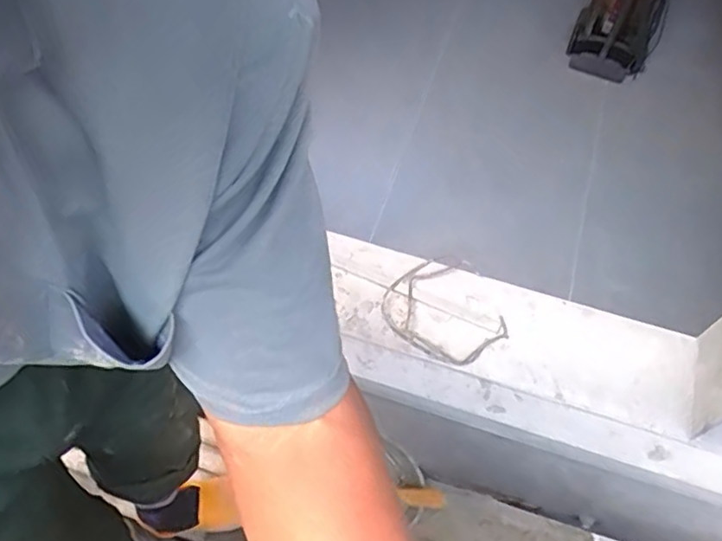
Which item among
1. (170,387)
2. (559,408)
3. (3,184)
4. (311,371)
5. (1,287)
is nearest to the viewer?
(3,184)

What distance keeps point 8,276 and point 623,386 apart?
4.574 ft

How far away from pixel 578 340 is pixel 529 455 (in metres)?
0.542

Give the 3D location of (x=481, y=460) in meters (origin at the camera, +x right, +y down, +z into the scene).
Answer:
(0.377, 0.595, 1.961)

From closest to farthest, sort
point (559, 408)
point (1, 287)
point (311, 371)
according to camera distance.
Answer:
point (1, 287), point (311, 371), point (559, 408)

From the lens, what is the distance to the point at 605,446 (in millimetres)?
1390

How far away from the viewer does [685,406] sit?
1.378 metres

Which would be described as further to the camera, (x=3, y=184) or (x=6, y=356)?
(x=6, y=356)

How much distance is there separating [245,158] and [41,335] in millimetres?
153

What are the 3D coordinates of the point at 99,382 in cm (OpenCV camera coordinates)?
(-25.3, 10.8, 60.4)

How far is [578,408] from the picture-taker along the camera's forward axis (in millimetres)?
1398

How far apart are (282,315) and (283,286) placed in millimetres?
15

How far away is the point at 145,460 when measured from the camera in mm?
871

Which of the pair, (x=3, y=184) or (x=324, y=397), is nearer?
(x=3, y=184)

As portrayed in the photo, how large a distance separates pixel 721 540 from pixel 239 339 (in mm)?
2128

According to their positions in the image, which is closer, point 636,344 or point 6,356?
point 6,356

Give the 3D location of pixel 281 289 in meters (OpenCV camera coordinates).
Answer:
(-0.037, 0.009, 0.288)

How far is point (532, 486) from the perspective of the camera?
6.504ft

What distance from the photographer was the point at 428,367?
144.1 cm

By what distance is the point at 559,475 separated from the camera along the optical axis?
6.148 feet

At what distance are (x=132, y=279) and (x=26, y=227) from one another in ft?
0.162

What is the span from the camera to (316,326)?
31.4 cm

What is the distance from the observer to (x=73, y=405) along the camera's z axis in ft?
1.960
